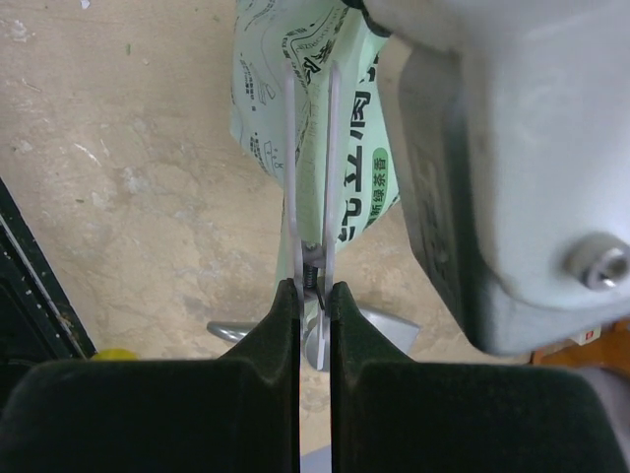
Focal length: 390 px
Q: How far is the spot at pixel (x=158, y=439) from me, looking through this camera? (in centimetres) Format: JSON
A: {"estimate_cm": 3.1}
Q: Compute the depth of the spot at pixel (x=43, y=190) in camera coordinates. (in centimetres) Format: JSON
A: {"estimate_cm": 29.3}
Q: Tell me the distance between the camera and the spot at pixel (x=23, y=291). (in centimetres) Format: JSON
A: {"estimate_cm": 31.5}
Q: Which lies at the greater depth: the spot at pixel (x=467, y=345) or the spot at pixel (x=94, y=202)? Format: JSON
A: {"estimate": "spot at pixel (x=467, y=345)"}
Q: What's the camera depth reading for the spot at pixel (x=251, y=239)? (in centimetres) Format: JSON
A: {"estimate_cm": 36.4}
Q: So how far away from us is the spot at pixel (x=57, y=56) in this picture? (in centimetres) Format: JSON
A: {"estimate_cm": 26.3}
